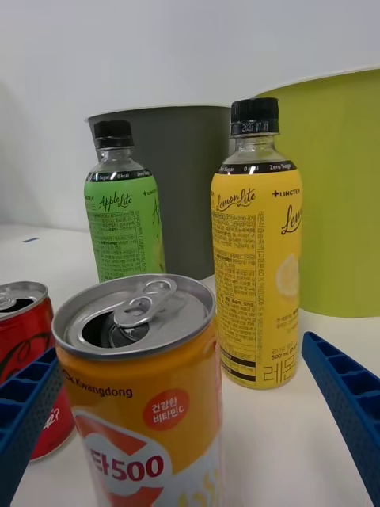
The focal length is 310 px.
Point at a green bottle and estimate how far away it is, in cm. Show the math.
Position in the image: (125, 215)
Opposite edges: (85, 202), (157, 192)
Size in the image = √((157 − 85)² + (202 − 192)²) = 73 px
Physical size ≈ 6.2 cm
Depth = focal length × physical size ÷ size in the image = 310 × 6.2 ÷ 73 = 26.3 cm
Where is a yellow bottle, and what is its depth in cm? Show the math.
Position in the image: (257, 245)
Opposite edges: (256, 98), (256, 389)
Size in the image = 389 − 98 = 291 px
Physical size ≈ 20.7 cm
Depth = focal length × physical size ÷ size in the image = 310 × 20.7 ÷ 291 = 22.1 cm
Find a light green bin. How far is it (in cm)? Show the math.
Position in the image: (336, 198)
Opposite edges: (319, 79), (319, 313)
Size in the image = 313 − 79 = 234 px
Physical size ≈ 22.9 cm
Depth = focal length × physical size ÷ size in the image = 310 × 22.9 ÷ 234 = 30.3 cm
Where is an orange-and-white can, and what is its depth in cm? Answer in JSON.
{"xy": [146, 396], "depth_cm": 8.1}
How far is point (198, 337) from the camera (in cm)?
8.8
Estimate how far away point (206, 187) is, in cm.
40.4
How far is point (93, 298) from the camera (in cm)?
11.4
